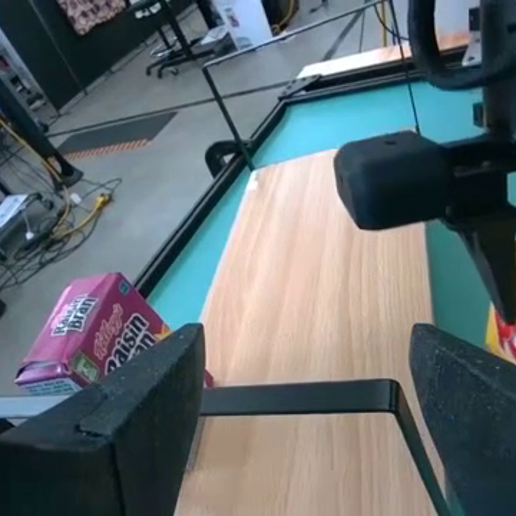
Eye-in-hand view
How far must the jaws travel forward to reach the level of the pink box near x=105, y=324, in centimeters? Still 13.4 centimeters.
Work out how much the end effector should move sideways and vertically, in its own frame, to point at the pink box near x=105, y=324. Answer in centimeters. Move the gripper 10.1 centimeters left and 6.5 centimeters down.
